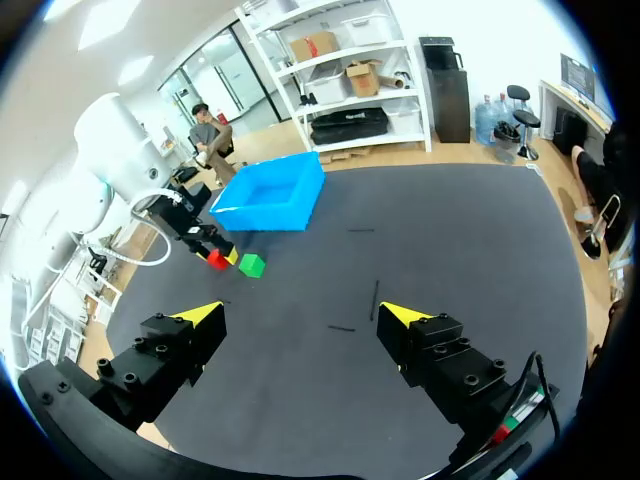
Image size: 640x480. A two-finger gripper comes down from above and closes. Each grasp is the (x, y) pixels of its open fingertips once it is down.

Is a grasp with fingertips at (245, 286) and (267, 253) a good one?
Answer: Yes

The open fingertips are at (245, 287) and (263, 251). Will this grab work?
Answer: Yes

